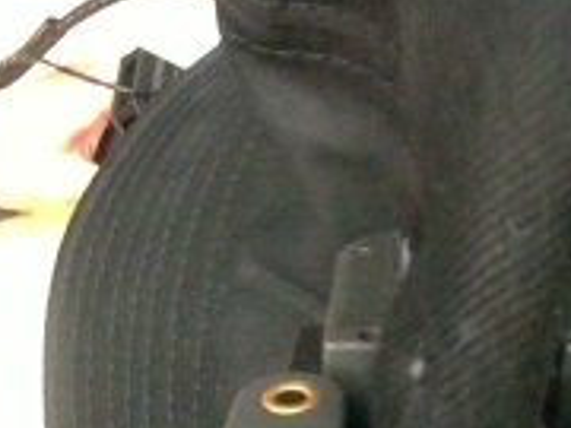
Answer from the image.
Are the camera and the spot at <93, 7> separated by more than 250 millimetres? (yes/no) Yes.
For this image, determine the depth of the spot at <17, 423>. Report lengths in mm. Approximately 379 millimetres.
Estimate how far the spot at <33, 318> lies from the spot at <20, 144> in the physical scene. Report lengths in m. Approximately 0.100 metres.
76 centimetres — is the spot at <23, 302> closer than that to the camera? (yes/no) Yes.
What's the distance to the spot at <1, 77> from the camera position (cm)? Approximately 39.2 centimetres.
